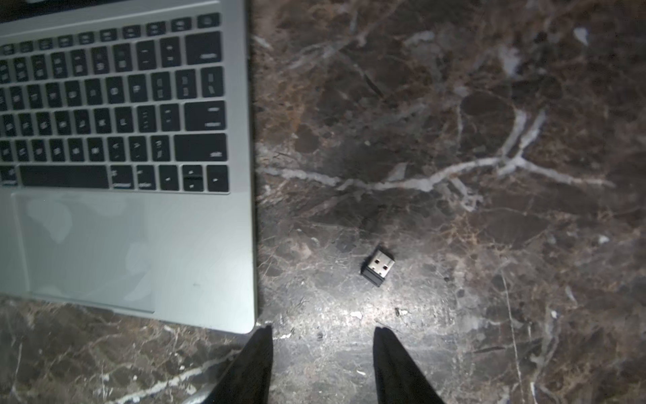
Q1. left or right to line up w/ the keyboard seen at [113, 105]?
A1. Left.

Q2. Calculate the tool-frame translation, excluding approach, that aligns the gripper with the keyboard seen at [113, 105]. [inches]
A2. Left: 5.8 in / up: 3.0 in.

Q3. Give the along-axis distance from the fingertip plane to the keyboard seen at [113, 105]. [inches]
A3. 4.3 in.

